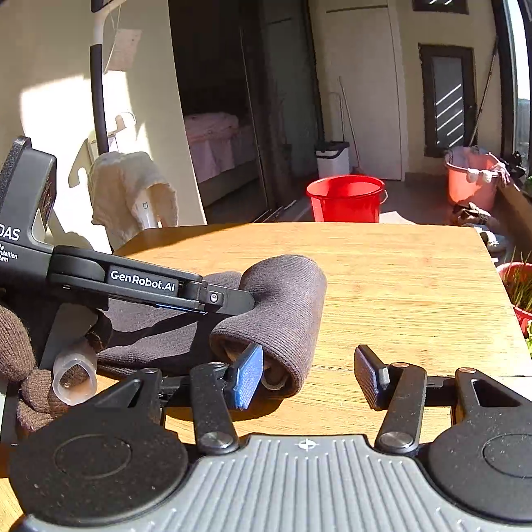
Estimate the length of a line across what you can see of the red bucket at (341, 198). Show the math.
Real size ~ 30.9 cm
Edge pixels: (310, 198), (384, 199)
Size in the image = sqrt((384 - 310)**2 + (199 - 198)**2) = 74 px
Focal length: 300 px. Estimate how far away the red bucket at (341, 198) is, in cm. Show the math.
Distance from the camera = focal length * real size / size in the image = 300 * 30.9 / 74 = 125.3 cm
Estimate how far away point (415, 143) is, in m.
2.089
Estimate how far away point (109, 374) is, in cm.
21.9
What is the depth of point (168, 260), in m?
0.403
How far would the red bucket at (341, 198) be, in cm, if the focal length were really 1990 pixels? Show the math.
Distance from the camera = focal length * real size / size in the image = 1990 * 30.9 / 74 = 831.0 cm
